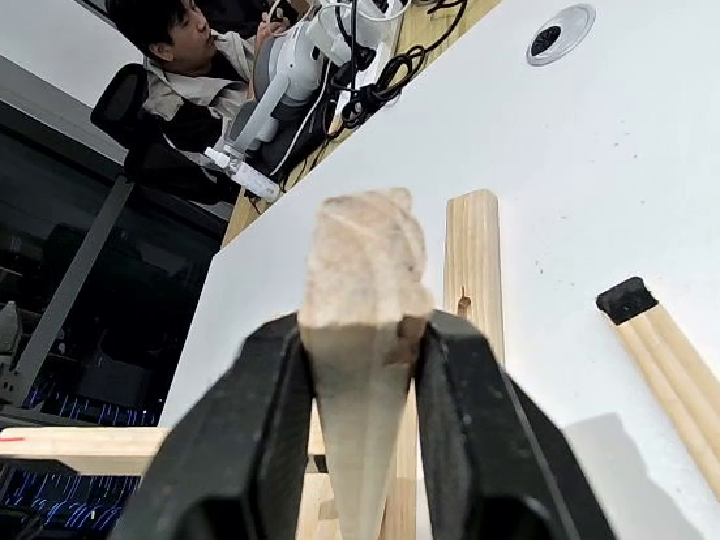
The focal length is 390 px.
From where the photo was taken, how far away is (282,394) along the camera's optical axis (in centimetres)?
6.5

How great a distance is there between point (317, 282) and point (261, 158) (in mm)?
859

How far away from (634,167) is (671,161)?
18 millimetres

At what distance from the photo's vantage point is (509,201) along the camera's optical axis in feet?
1.00

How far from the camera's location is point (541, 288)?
0.25 meters

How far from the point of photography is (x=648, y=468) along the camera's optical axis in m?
0.17

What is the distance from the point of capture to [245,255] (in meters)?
0.73

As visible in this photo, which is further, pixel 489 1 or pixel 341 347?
pixel 489 1

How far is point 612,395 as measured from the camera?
0.639ft

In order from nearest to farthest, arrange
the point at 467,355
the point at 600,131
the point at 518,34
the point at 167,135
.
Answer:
the point at 467,355
the point at 600,131
the point at 518,34
the point at 167,135

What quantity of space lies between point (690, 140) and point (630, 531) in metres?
0.21

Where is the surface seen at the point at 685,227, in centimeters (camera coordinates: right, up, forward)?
(17.0, 2.2, 20.7)

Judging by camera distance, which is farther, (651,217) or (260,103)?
(260,103)

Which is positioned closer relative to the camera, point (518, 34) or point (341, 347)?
point (341, 347)

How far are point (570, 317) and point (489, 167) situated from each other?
0.16 metres

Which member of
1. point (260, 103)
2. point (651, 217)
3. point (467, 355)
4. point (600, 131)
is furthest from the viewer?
point (260, 103)

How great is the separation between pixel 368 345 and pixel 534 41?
15.74 inches

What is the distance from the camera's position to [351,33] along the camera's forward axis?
60.1cm

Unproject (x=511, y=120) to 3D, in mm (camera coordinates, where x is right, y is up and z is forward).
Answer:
(130, 128, 347)

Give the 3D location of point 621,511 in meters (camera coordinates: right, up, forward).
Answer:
(0.117, -0.109, 0.171)

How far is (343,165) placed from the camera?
57.2 centimetres

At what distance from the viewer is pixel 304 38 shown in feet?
2.36

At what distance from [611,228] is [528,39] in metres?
0.24
